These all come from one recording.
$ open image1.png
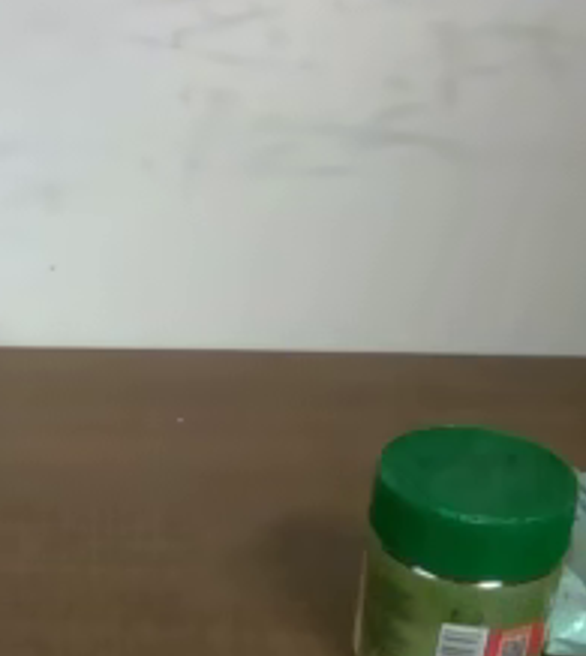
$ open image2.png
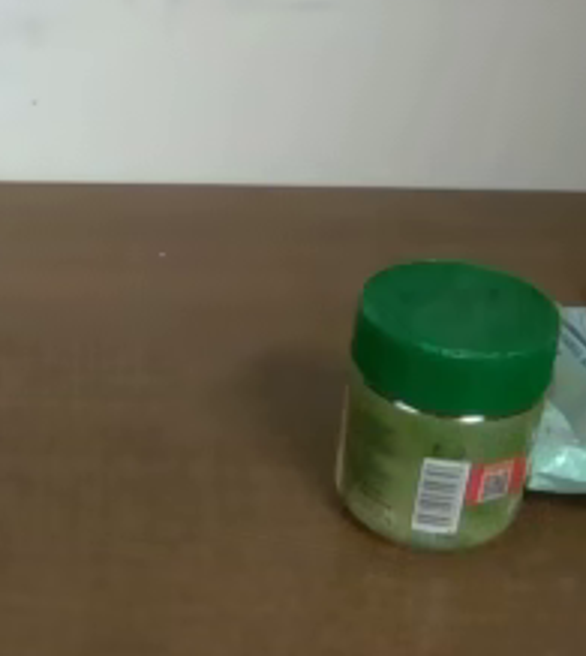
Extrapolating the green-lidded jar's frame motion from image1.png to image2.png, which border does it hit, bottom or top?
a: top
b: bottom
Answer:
a
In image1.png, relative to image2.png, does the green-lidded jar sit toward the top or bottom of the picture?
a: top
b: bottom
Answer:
b
